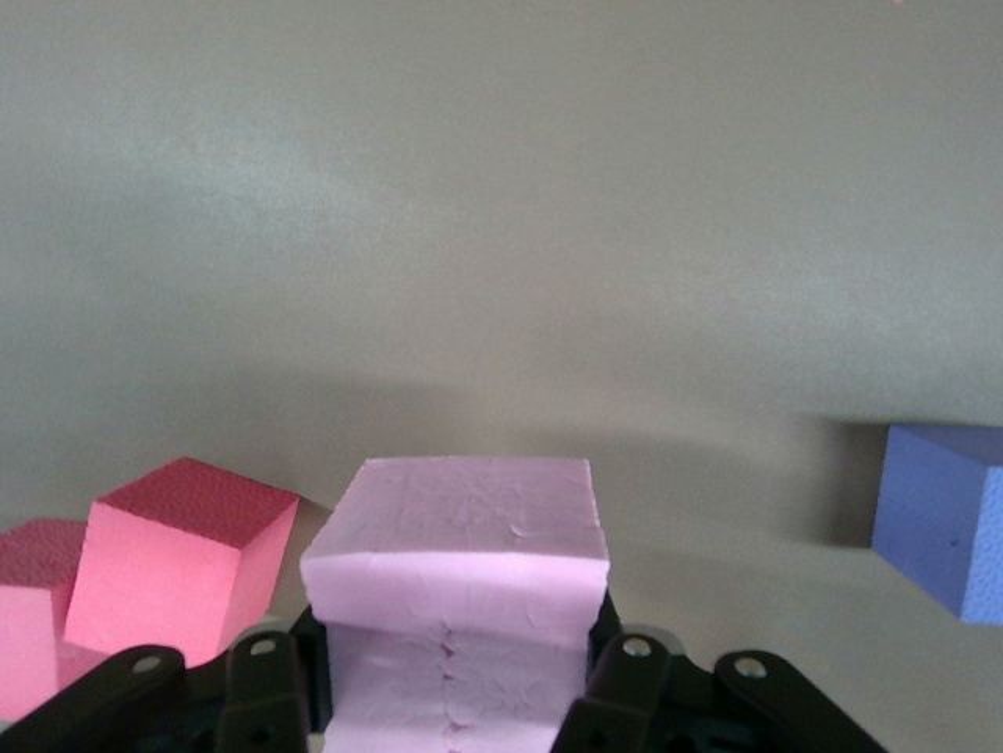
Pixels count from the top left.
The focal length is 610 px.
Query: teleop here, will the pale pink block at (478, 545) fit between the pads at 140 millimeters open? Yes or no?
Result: yes
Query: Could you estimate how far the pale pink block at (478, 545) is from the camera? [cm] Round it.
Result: 12 centimeters or so.
